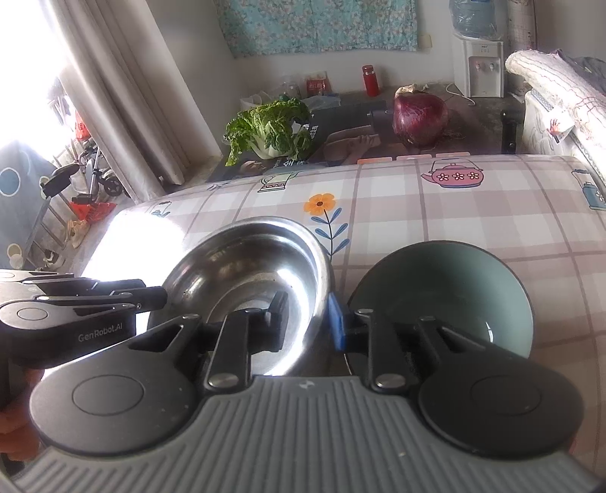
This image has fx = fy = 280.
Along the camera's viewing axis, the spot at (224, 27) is 5 feet out.
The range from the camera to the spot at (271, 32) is 5 feet.
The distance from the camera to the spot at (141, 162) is 4 feet.
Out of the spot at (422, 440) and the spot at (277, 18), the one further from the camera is the spot at (277, 18).
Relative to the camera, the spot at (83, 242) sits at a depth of 5 feet.
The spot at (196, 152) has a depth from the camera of 5 feet.
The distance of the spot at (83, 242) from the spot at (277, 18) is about 7 feet.
